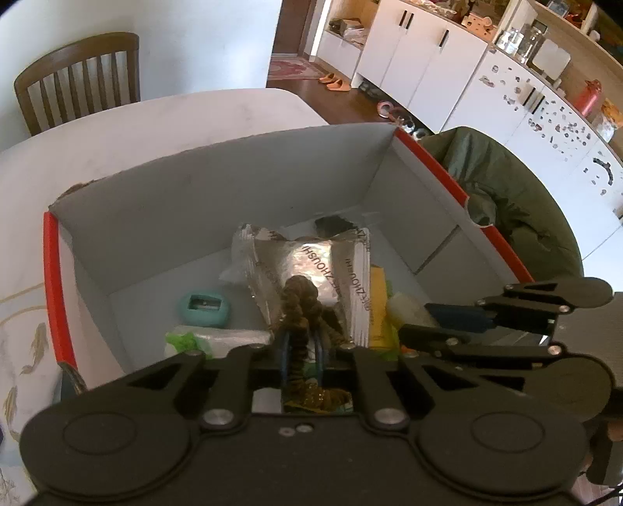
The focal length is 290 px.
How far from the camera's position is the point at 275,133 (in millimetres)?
183

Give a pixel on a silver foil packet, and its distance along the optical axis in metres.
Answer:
(312, 264), 0.200 metres

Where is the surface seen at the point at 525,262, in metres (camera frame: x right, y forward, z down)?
(0.449, 0.469, -0.007)

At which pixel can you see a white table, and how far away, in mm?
[156, 124], 329 mm

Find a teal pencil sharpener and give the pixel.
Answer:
(203, 308)

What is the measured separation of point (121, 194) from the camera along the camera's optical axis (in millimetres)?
146

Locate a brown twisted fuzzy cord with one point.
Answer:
(300, 308)

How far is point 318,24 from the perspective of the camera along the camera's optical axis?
2.07m

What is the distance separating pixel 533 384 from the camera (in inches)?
3.47

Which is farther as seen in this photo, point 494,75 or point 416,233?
point 494,75

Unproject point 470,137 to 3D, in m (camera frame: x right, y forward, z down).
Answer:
(0.364, 0.523, -0.285)

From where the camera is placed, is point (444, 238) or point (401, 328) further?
point (444, 238)

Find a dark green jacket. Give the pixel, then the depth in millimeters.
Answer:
[506,195], 501 millimeters

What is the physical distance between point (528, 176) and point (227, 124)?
23.46 inches

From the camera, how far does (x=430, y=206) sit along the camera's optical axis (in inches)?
9.24

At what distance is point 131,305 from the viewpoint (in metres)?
0.20

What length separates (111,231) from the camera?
16.0cm

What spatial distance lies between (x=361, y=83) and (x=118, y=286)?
260.5 cm

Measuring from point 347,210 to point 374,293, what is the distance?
0.12m

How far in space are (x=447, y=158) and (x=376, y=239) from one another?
0.42 m

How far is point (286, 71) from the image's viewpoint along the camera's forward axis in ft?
7.04

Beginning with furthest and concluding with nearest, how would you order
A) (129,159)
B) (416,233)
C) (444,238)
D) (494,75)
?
(494,75) → (129,159) → (416,233) → (444,238)

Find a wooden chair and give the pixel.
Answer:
[82, 78]
